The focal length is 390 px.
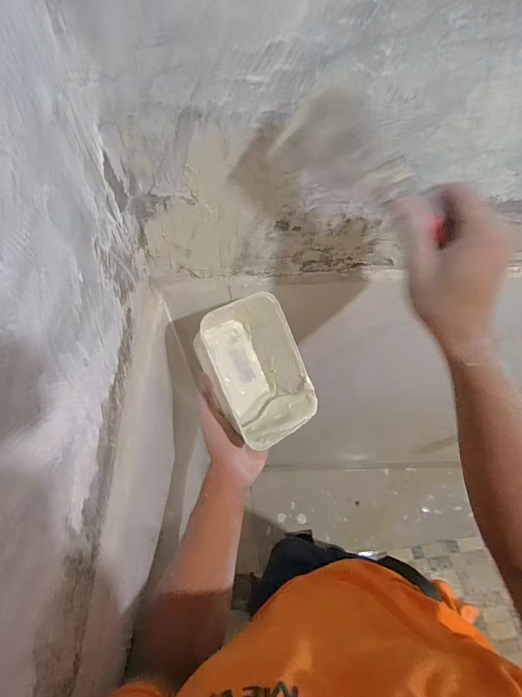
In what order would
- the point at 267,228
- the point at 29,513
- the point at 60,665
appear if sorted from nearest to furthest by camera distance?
the point at 29,513 < the point at 60,665 < the point at 267,228

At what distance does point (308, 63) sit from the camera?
295 mm

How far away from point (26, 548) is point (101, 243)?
24.9 centimetres

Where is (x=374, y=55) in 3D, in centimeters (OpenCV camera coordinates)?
(8.3, -21.5, 29.1)

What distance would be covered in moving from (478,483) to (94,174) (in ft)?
1.492

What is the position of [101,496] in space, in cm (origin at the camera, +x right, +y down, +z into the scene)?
(-14.6, 13.6, 34.8)

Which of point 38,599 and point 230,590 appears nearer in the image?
point 38,599

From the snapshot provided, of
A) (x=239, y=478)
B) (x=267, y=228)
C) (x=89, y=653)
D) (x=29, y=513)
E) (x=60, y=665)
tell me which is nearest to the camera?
(x=29, y=513)

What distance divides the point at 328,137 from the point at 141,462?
14.86 inches

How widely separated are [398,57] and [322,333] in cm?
142.8

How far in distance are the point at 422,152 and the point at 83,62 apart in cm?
28.9

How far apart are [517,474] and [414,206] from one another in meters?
0.255

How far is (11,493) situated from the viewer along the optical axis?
0.729 feet

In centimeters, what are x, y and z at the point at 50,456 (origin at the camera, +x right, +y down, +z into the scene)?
(-14.6, 7.5, 26.3)

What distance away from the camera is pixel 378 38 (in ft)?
0.925

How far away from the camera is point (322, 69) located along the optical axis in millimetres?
298

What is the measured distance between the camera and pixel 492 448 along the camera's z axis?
1.173 ft

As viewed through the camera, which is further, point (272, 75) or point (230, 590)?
point (230, 590)

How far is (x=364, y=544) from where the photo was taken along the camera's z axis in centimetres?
136.7

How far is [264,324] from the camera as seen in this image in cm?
51.4

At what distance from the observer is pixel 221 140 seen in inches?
13.48

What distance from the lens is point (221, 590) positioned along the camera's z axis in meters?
0.437

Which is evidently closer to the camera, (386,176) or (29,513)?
(29,513)
